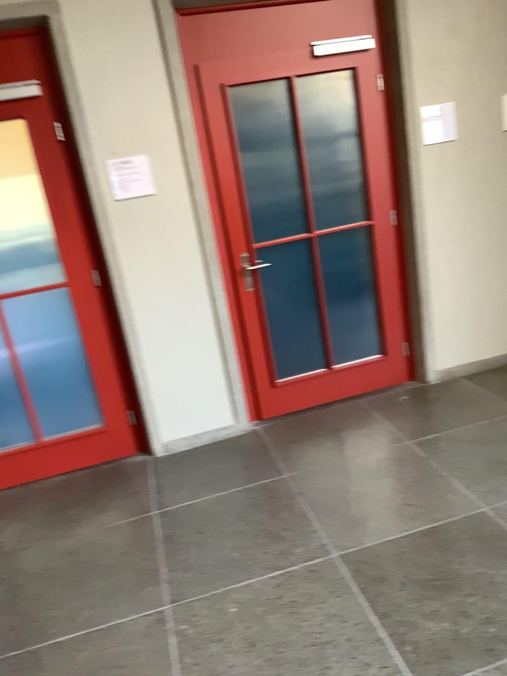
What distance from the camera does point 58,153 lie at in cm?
296

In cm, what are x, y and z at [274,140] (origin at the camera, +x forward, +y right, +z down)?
(324, 12, -113)

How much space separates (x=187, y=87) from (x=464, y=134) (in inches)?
66.9

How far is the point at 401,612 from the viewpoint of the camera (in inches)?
77.0

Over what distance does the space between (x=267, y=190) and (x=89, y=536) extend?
210cm

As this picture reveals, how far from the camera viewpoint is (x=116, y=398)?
335 centimetres

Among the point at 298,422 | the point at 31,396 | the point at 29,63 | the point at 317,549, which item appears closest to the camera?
the point at 317,549

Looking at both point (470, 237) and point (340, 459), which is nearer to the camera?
point (340, 459)

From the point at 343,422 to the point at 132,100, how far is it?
2.16m

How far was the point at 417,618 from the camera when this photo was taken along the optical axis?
6.32 feet

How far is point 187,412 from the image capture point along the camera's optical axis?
134 inches

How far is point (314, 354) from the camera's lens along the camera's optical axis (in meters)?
3.61

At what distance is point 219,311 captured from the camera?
10.8ft

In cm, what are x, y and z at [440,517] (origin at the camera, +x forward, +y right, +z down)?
(240, 80, 78)

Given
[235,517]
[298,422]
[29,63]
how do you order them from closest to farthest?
[235,517] → [29,63] → [298,422]

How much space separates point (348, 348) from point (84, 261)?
1.72 m

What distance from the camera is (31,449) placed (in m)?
3.31

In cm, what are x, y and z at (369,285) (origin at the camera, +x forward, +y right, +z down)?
(360, 74, -32)

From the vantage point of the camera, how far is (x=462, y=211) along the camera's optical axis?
3557 mm

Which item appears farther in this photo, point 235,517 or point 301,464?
point 301,464

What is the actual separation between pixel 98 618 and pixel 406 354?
2462 mm

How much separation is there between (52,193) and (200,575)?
206 cm

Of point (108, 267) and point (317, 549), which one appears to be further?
point (108, 267)
